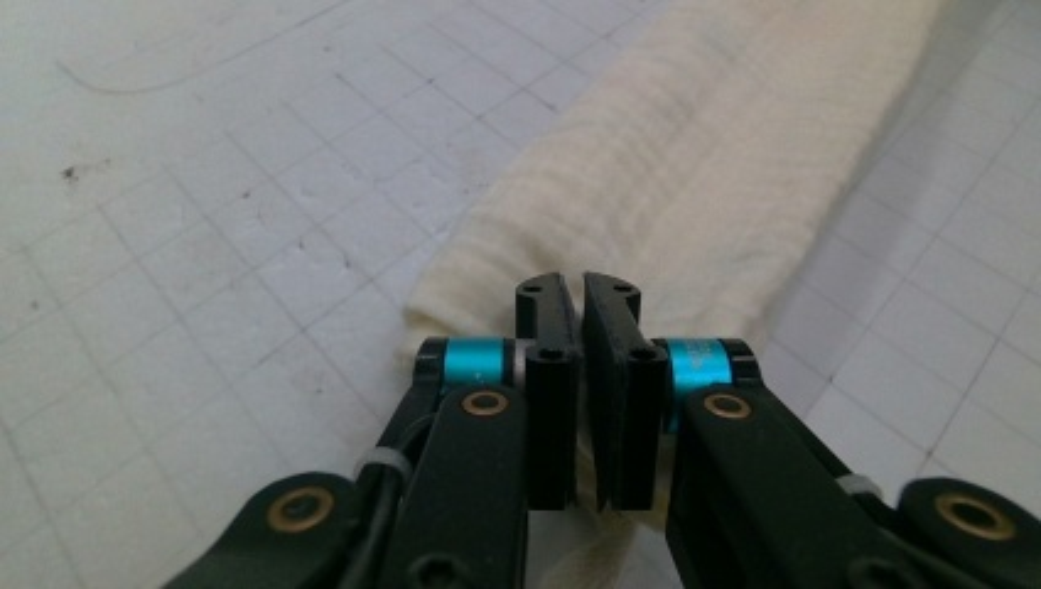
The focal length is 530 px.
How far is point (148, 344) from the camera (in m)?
0.124
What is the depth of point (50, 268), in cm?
13.4
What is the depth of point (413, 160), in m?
0.155
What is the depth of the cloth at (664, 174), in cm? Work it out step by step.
Real span ≈ 7.7 cm
Endpoints: (562, 117), (804, 253)
Span in pixels = √((804 − 562)² + (253 − 117)²) = 278 px
Distance from the camera = focal length × real span ÷ span in pixels = 530 × 7.7 ÷ 278 = 14.7 cm
